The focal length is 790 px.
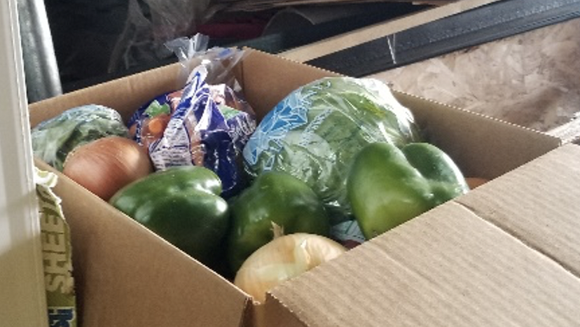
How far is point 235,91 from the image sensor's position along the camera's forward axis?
43.2 inches

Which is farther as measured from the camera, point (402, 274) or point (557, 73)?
point (557, 73)

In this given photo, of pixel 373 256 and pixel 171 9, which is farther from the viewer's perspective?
pixel 171 9

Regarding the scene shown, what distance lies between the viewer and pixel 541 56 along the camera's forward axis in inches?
77.1

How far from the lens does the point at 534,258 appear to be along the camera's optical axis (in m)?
0.62

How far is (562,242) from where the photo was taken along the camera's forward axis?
2.09 ft

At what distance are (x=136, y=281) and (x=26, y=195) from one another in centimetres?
12

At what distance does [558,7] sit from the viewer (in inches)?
75.1

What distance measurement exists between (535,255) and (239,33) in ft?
3.41

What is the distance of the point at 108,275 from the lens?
2.30 feet

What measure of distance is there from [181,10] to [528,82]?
3.05 feet

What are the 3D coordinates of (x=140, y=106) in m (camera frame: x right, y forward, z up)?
(-0.20, 1.05, 0.08)

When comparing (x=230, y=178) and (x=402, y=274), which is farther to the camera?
(x=230, y=178)

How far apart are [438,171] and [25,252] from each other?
39 centimetres

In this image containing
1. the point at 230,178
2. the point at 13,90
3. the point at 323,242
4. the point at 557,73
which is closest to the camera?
the point at 13,90

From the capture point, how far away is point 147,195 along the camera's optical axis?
76 centimetres

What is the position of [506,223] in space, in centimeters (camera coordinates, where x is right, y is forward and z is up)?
(18, 66, -5)

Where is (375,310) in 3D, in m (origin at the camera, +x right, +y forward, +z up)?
(0.06, 0.56, -0.10)

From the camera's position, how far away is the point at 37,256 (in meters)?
0.65

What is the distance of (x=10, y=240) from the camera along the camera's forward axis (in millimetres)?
622

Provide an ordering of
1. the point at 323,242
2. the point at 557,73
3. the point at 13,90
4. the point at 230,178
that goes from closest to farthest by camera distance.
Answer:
the point at 13,90, the point at 323,242, the point at 230,178, the point at 557,73

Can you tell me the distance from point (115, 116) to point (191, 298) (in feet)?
1.38

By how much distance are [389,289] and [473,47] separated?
1.27 m
